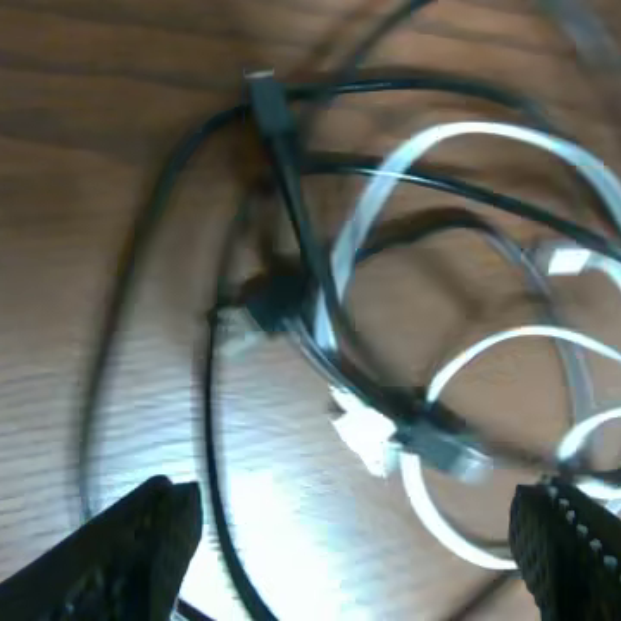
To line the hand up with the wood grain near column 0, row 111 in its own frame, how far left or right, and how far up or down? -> Aligning the claw with the wood grain near column 0, row 111 in gripper coordinates takes 8.9cm left and 5.6cm up.
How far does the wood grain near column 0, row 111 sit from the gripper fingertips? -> The wood grain near column 0, row 111 lies roughly 13.0cm from the fingertips.
